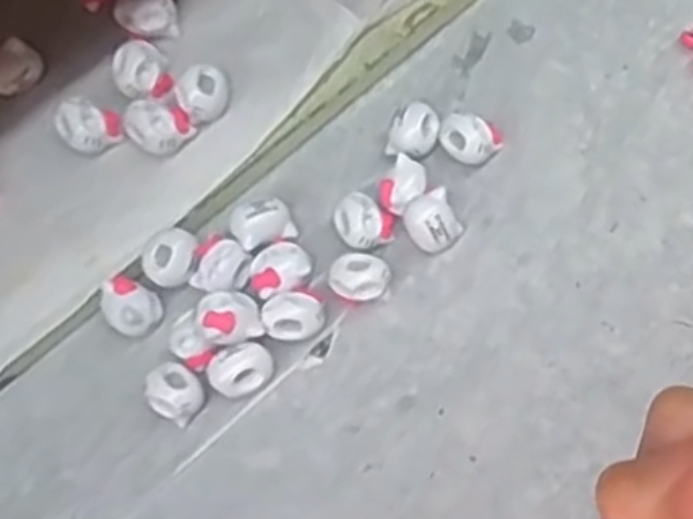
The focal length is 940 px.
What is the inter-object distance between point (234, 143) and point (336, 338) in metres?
0.102

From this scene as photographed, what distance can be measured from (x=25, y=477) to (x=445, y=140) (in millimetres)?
236

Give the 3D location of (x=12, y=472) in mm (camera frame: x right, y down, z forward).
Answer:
(-138, 95, 464)

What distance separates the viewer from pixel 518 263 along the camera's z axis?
16.39 inches

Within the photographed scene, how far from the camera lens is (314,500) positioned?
0.413 metres

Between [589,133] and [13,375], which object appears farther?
[13,375]

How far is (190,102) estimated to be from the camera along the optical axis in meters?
0.459

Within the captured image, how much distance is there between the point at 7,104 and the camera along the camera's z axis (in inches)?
19.72

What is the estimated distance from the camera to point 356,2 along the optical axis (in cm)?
46.0

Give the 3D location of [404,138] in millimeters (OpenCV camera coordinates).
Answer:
(29, -54, 436)

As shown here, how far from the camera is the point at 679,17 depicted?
1.423 ft

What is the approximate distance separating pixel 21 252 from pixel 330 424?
0.527ft

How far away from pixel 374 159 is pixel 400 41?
0.189ft

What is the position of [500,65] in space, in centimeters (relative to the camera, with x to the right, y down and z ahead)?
(7.4, -9.2, 45.0)

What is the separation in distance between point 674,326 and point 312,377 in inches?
6.32

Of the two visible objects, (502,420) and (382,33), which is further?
(382,33)

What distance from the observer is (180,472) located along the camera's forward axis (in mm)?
434

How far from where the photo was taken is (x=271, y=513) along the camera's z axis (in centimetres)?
41.7

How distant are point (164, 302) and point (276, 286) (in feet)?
0.190

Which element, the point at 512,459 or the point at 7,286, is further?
the point at 7,286

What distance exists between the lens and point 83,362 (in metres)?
0.471
